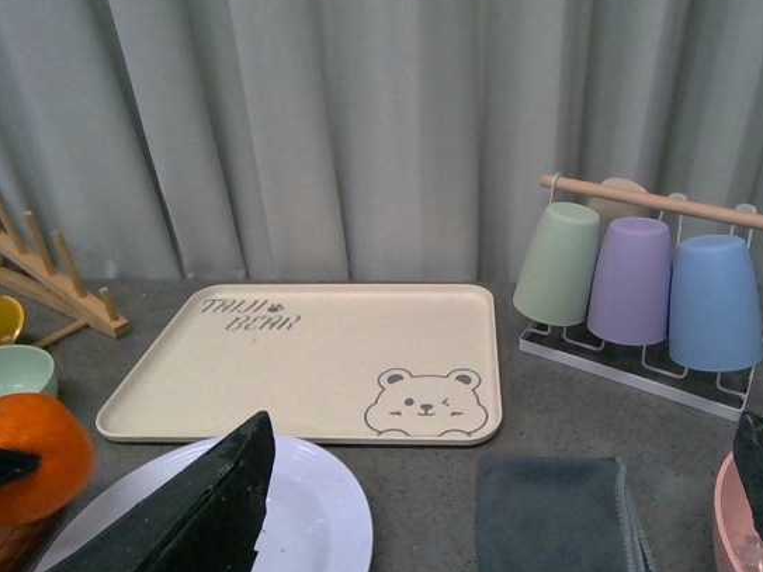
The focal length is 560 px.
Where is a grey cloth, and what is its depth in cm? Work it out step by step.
Location: (564, 547)
Opposite edges: (477, 534), (642, 534)
Span in the image = 642 - 477 = 165 px
Real span: about 12.1 cm
Depth = focal length * real span / span in the image = 560 * 12.1 / 165 = 41.1 cm
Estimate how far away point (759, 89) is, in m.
0.626
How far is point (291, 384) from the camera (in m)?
0.581
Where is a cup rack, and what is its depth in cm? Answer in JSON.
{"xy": [648, 370], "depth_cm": 57.4}
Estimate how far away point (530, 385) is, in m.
0.572
